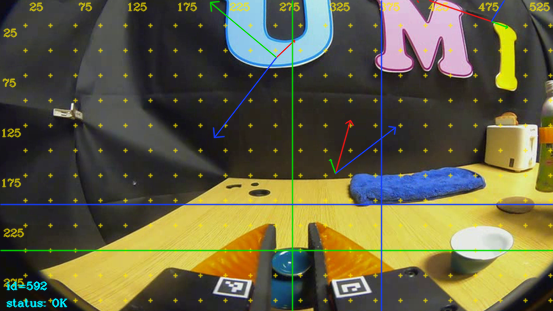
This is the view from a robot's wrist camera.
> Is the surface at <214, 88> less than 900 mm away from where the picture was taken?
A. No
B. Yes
B. Yes
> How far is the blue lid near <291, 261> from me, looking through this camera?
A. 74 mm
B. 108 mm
B. 108 mm
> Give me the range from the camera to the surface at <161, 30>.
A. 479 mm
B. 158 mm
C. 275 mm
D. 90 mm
A. 479 mm
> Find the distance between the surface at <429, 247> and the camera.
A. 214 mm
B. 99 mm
A. 214 mm
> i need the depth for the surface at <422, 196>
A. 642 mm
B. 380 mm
B. 380 mm
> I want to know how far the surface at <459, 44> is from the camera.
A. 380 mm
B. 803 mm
A. 380 mm
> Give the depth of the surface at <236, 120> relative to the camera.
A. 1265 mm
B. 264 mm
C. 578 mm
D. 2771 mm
C. 578 mm
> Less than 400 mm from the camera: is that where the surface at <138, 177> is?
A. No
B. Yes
A. No
